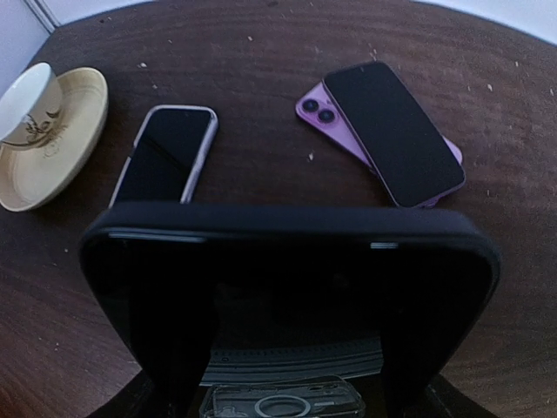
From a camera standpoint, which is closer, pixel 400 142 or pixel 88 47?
pixel 400 142

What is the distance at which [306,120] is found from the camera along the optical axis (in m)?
0.247

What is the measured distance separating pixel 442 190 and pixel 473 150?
70 mm

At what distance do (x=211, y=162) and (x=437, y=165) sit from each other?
0.189 m

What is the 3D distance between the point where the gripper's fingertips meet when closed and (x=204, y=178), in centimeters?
18.5

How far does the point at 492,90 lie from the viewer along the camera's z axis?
9.92 inches

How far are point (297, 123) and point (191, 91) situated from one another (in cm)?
12.3

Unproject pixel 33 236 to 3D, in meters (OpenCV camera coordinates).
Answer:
(-0.278, 0.033, 0.247)

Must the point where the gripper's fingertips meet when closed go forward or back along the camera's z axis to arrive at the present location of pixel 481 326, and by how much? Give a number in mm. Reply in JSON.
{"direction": "forward", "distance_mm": 86}

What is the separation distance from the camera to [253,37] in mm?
306

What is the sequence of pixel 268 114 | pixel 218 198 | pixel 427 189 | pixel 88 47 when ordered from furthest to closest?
pixel 88 47 > pixel 268 114 > pixel 218 198 > pixel 427 189

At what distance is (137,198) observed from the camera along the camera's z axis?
0.233 meters

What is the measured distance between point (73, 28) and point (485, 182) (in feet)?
2.313

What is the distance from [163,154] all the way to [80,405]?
247mm

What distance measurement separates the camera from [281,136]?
0.826 feet

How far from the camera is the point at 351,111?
23.7 centimetres

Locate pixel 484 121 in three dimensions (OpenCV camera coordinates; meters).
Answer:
(0.201, -0.085, 0.239)

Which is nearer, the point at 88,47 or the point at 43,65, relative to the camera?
the point at 43,65

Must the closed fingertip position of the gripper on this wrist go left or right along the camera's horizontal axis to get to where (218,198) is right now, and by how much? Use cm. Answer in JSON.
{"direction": "left", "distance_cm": 5.4}

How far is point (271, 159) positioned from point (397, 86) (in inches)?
5.32

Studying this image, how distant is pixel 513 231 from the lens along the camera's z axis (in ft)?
0.654

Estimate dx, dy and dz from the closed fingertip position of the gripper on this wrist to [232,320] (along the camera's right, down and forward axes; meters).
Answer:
(-0.011, -0.034, -0.041)

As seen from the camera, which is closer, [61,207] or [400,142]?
[400,142]

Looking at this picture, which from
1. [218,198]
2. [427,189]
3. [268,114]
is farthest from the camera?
[268,114]

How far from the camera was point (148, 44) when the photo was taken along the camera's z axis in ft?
1.085

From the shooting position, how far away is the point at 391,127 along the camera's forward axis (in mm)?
227

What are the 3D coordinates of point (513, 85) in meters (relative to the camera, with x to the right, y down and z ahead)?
(0.272, -0.142, 0.253)
